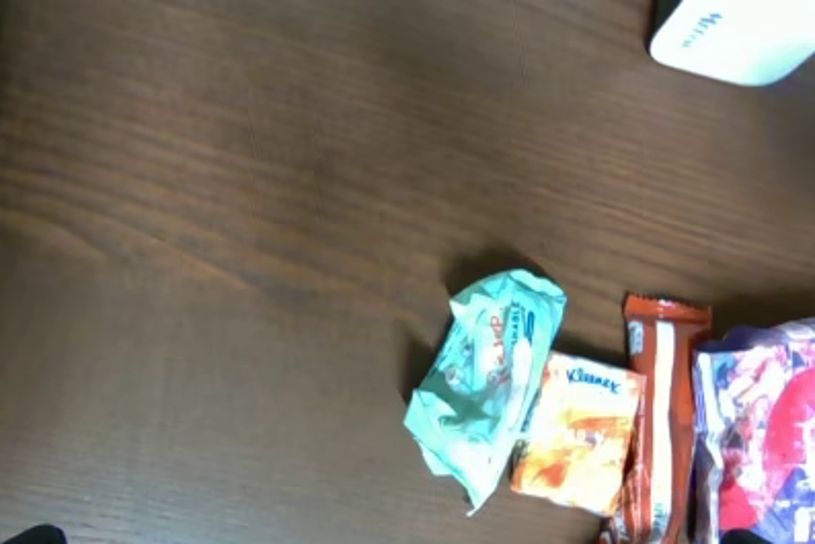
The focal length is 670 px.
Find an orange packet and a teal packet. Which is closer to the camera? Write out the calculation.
Orange packet: pixel (670, 323), depth ≈ 36.1 cm
Teal packet: pixel (473, 399), depth ≈ 31.6 cm
Depths: 31.6 < 36.1
Closer to the camera: teal packet
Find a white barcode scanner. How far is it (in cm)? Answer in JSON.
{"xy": [746, 13], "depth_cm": 34.4}
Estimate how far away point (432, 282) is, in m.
0.358
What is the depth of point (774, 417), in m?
0.318
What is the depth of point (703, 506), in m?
0.324
